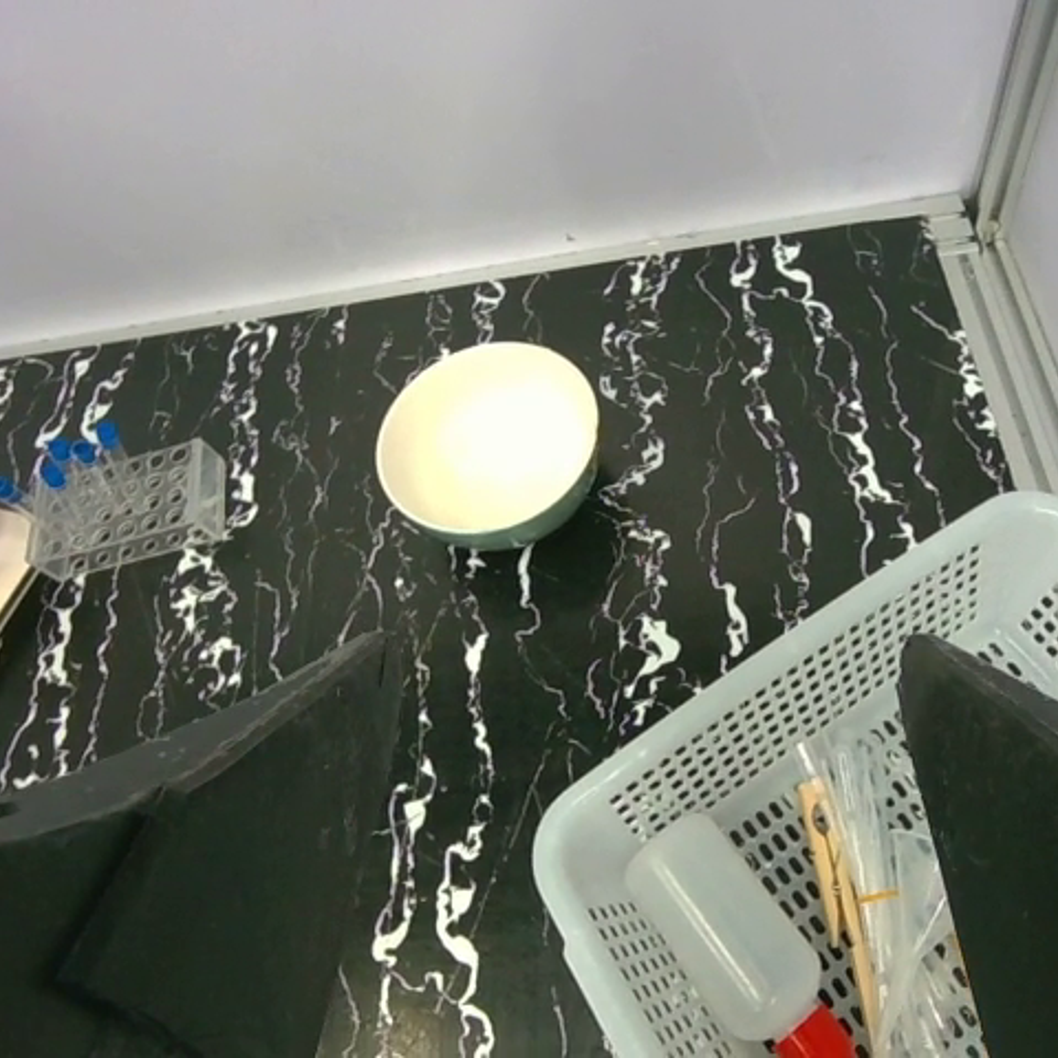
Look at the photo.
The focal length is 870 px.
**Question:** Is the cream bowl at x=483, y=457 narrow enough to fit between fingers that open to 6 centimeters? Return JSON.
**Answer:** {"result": false}

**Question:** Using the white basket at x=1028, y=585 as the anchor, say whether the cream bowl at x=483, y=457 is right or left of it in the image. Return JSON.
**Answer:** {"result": "left"}

